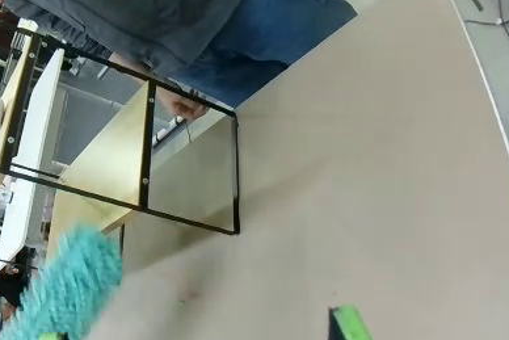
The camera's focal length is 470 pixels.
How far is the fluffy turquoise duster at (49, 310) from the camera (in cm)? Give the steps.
True span ≈ 10.6 cm
Opposite edges: (24, 294), (86, 334)
Span in pixels = √((86 - 24)² + (334 - 294)²) = 74 px
Depth = focal length · true span / span in pixels = 470 · 10.6 / 74 = 67.3 cm
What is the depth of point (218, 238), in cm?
70.6
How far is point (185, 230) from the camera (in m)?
0.796
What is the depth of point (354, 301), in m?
0.463
